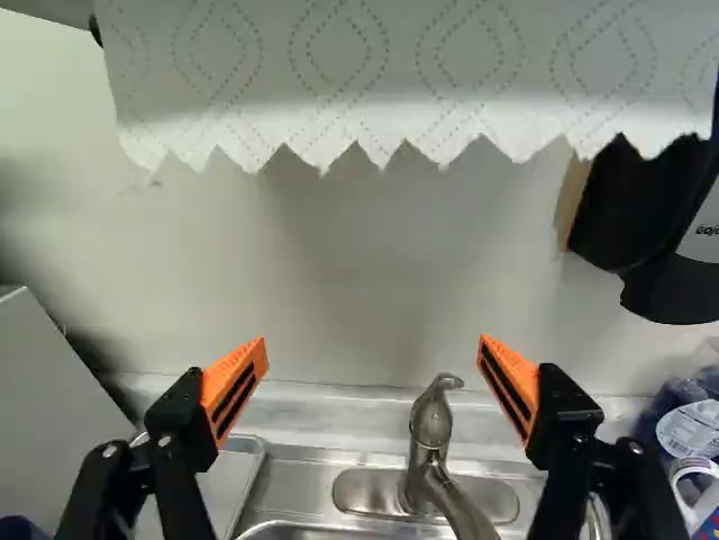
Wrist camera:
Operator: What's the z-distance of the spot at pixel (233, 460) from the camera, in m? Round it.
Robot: 0.44
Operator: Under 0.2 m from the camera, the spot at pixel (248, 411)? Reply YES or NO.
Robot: NO
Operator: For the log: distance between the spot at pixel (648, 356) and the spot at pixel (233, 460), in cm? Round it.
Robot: 64
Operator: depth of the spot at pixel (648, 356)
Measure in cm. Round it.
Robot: 37
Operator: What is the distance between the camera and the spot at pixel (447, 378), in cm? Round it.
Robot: 23
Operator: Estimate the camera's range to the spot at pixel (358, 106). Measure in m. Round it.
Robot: 0.09
